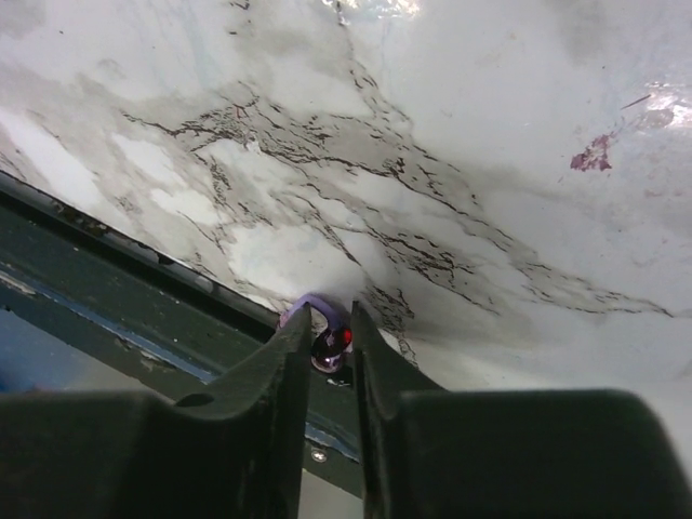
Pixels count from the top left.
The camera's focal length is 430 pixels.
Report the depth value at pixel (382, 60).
8.9 cm
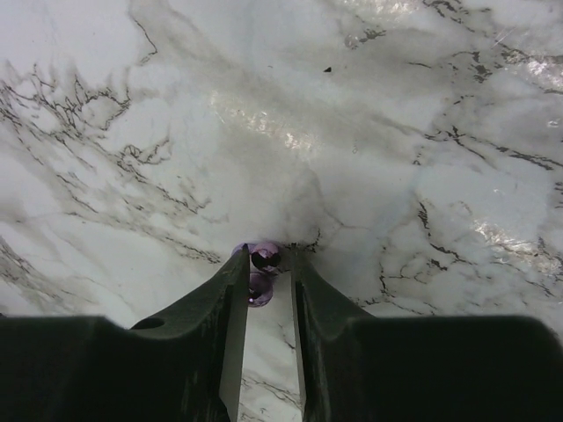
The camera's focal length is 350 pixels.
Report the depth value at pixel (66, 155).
17.8 cm
